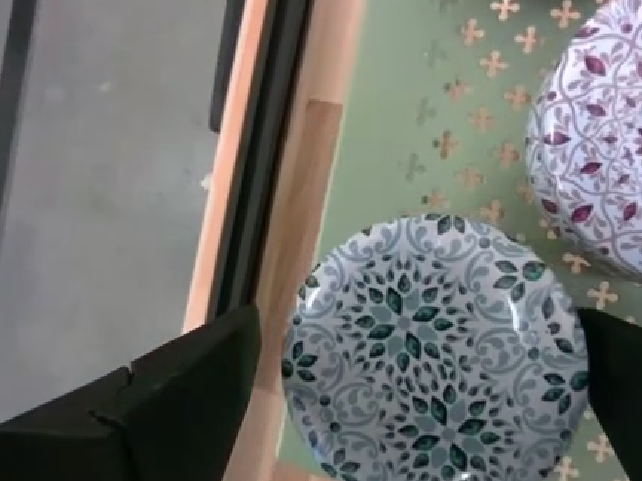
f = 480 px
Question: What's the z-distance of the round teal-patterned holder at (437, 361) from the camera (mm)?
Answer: 84 mm

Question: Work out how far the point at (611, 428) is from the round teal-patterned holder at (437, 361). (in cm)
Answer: 3.8 cm

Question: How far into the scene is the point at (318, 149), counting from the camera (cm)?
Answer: 26.6 cm

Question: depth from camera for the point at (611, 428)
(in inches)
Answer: 3.4 in

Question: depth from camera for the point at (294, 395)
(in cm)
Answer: 9.1 cm

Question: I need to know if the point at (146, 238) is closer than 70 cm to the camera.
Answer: no

